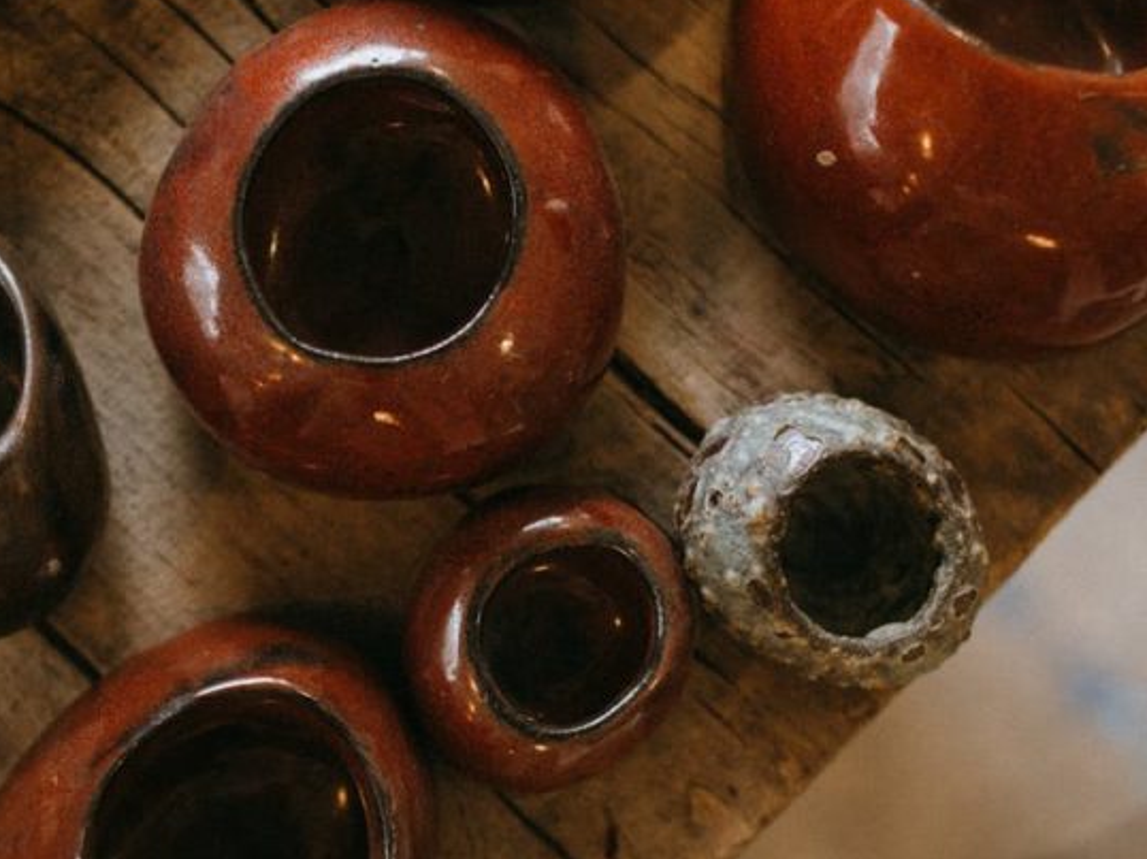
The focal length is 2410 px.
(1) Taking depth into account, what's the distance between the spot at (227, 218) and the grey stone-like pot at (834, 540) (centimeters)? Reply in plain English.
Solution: A string stretched from the spot at (227, 218) to the grey stone-like pot at (834, 540) would measure 16.3 centimeters.
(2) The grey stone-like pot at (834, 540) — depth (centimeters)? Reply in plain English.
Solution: In camera coordinates, the grey stone-like pot at (834, 540) has a depth of 56.3 centimeters.
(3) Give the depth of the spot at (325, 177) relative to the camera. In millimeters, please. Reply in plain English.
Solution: The estimated depth of the spot at (325, 177) from the camera is 553 millimeters.
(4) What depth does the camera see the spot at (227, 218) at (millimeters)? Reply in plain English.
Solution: The camera sees the spot at (227, 218) at a depth of 512 millimeters.
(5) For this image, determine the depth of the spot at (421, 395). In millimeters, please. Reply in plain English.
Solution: Seen from the camera, the spot at (421, 395) lies at a depth of 509 millimeters.
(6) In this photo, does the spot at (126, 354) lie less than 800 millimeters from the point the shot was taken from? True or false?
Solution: true
